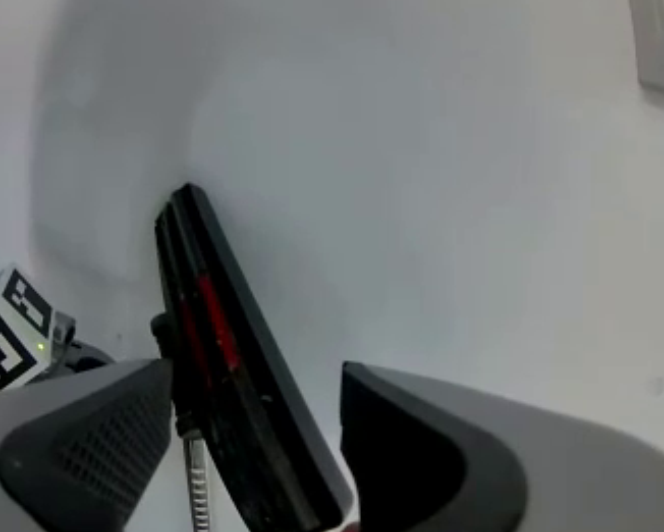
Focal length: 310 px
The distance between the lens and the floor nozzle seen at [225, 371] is 6.5 inches.
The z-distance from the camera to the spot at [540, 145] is 7.7 inches.
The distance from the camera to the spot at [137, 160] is 10.5 inches.
